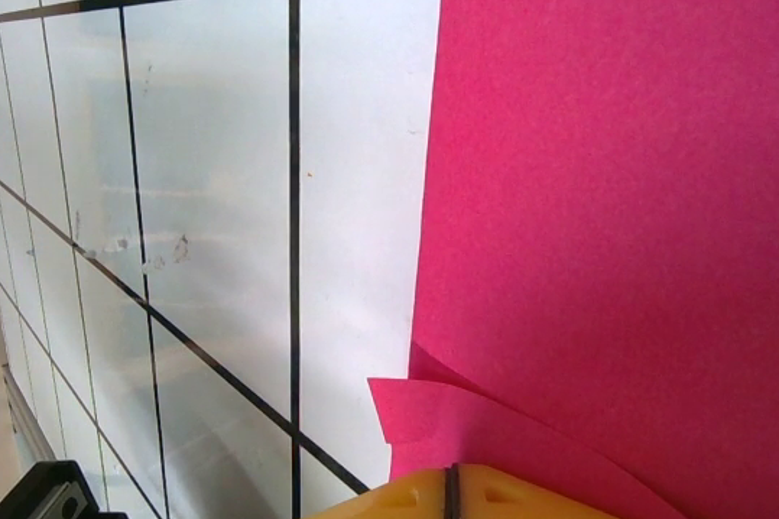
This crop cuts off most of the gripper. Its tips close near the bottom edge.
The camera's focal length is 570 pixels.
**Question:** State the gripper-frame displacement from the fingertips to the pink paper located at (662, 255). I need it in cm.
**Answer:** right by 2.3; up by 4.7; back by 0.9

